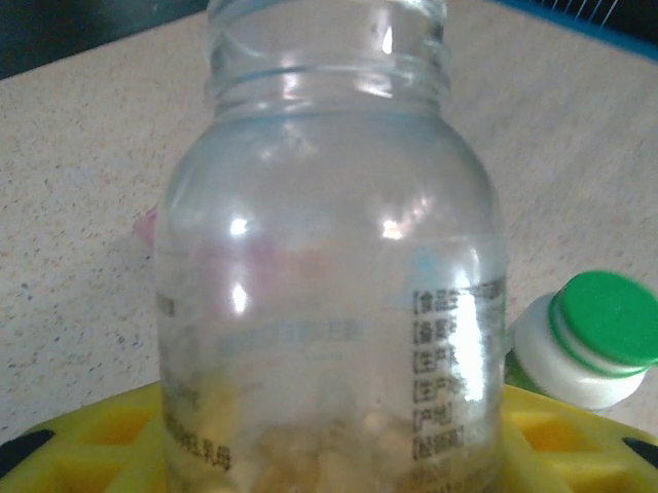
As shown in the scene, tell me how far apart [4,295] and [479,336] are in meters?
0.316

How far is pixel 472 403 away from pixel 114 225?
12.26 inches

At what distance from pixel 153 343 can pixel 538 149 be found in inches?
14.49

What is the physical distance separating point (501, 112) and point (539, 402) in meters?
0.404

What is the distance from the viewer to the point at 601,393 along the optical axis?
0.155m

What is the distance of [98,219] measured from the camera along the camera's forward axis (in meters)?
0.305

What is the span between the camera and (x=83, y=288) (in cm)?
26.9

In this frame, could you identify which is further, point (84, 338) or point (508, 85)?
point (508, 85)

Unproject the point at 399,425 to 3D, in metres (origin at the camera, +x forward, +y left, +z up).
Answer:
(0.046, -0.008, -0.021)

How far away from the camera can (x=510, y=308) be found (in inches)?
10.70

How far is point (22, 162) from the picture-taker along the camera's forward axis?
33.8cm

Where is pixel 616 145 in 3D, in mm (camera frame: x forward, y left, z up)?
(386, -280, 98)

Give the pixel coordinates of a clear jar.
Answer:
(329, 287)

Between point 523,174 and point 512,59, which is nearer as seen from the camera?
point 523,174

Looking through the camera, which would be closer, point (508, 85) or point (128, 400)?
point (128, 400)

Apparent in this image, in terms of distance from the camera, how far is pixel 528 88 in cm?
44.2

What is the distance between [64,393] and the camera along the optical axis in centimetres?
22.7

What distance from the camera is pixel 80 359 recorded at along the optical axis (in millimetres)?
239
